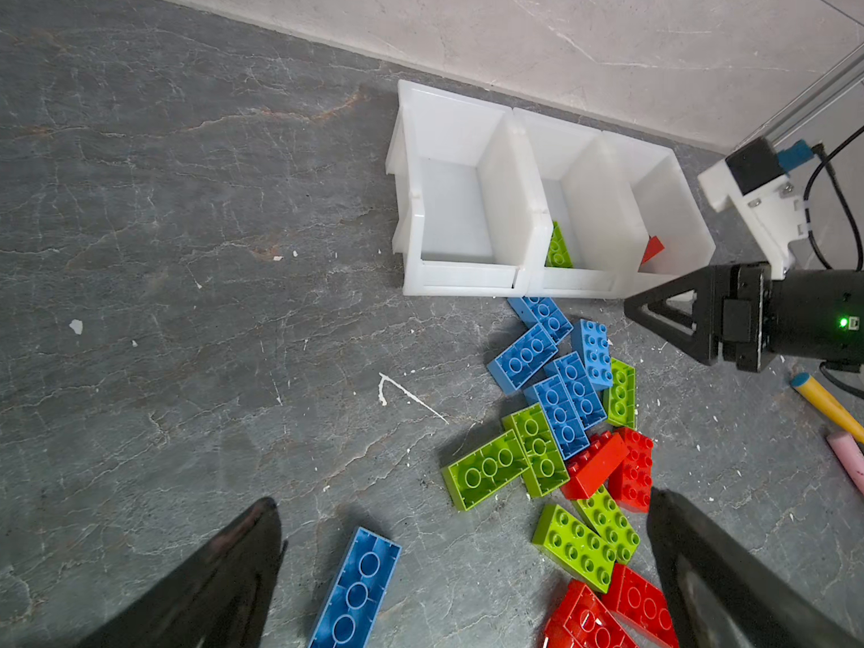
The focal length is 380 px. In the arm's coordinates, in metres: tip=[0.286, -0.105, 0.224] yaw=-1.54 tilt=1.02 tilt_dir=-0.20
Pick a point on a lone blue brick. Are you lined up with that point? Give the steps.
Lone blue brick: pixel (354, 593)
Where the gripper would land if it went straight down: (364, 529)
Gap right in the image ≈ -0.001 m
Gap up in the image ≈ -0.033 m
Image right, in the arm's axes = (cos(yaw), sin(yaw)) = (cos(-1.54), sin(-1.54)) = (0.031, -1.000)
Image up, in the arm's axes = (-sin(yaw), cos(yaw)) = (1.000, 0.031)
Move = gap right × image right + gap up × image up = -0.001 × (0.031, -1.000) + (-0.033) × (1.000, 0.031) = (-0.033, 0.000) m
Goal = tip + move = (0.286, -0.105) + (-0.033, 0.000) = (0.253, -0.105) m
Distance to move = √((-0.033)² + 0.000²) = 0.033 m
Lined up (within 0.02 m)? 0.033 ≥ 0.02, so no
